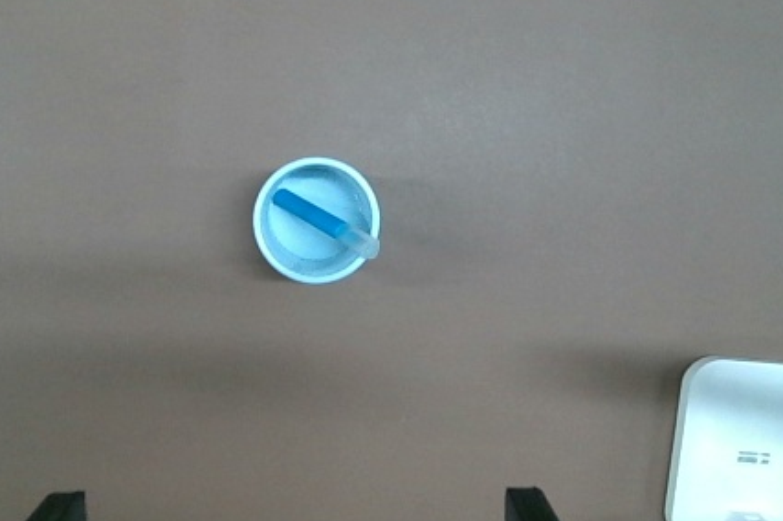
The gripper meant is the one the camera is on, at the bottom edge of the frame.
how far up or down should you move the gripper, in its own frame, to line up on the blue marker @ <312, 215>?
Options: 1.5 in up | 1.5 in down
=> 1.5 in up
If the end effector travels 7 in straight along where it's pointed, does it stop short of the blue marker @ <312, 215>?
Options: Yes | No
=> Yes
